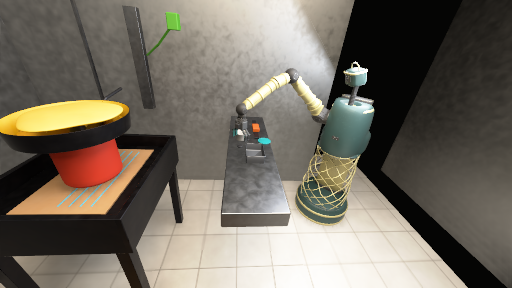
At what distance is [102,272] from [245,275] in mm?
1092

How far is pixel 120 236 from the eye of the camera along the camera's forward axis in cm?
85.3

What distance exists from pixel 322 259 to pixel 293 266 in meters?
0.280

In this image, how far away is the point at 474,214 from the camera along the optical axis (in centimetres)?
183.0

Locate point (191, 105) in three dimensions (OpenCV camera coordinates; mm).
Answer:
(-676, -403, 1999)

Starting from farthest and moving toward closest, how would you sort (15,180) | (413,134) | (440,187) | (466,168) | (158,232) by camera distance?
(413,134), (440,187), (466,168), (158,232), (15,180)

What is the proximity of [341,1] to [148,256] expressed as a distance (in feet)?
8.935

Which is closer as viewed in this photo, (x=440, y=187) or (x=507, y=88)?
(x=507, y=88)

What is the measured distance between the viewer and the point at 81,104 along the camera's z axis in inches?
41.21

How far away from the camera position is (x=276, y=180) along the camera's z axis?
1.173 m

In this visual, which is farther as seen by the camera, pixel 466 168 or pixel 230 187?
pixel 466 168

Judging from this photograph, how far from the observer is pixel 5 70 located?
1.578m

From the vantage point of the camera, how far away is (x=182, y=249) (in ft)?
5.446

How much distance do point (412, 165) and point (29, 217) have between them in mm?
3420

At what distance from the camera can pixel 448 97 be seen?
6.853ft

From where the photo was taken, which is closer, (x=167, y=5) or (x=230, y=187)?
(x=230, y=187)

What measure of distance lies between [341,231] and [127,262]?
6.039 ft

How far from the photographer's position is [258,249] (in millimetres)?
1715

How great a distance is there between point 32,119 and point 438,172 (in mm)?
3366

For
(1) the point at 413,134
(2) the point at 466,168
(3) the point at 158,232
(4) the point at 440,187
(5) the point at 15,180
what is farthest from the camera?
(1) the point at 413,134

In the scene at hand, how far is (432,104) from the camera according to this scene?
2.257 m

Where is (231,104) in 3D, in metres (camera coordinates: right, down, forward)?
(-0.260, -0.420, 2.027)

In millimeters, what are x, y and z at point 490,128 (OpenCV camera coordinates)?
(2133, -141, 1735)
